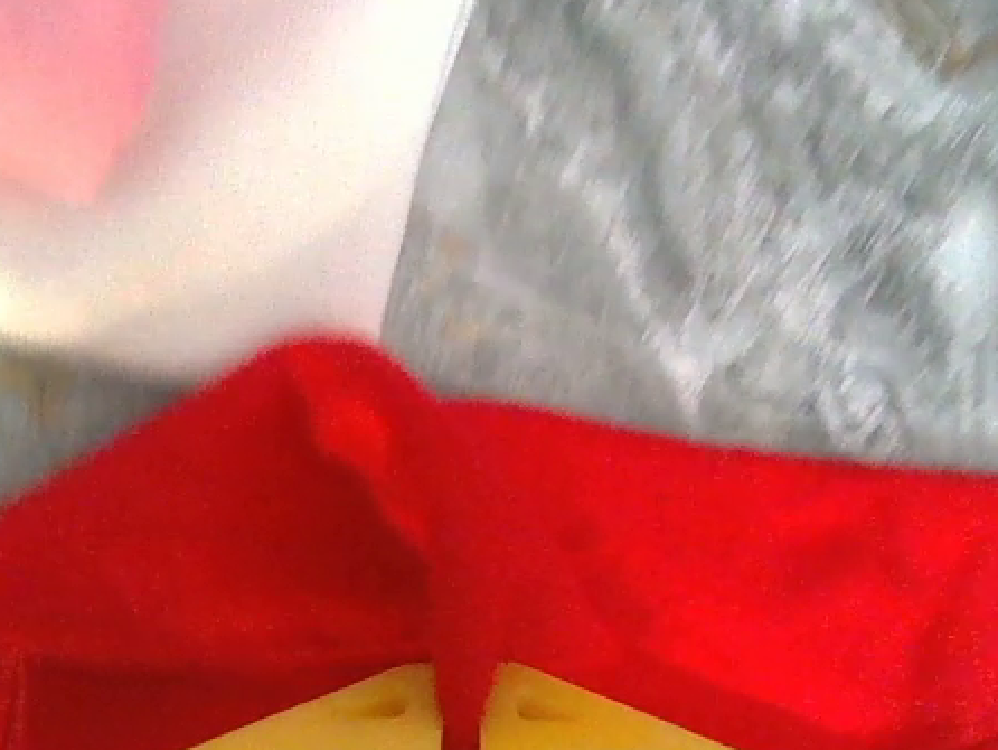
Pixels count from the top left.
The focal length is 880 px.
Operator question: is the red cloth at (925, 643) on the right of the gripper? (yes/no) yes
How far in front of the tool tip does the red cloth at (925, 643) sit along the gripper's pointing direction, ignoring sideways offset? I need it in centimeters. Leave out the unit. 3.9
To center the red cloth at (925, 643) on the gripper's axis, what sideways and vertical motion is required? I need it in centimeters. right by 7.4, down by 2.6
